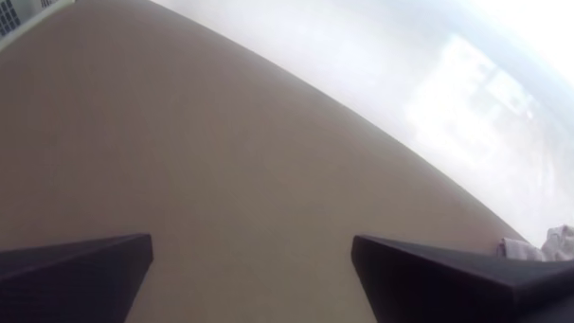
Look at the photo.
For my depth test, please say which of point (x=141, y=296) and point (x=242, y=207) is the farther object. Point (x=242, y=207).
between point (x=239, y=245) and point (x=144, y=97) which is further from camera Point (x=144, y=97).
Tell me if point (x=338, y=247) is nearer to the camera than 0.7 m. Yes.
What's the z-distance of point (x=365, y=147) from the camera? Approx. 0.502 m.
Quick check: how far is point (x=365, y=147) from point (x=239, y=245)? Approx. 0.248 m.
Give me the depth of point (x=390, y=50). Approx. 0.576 m.
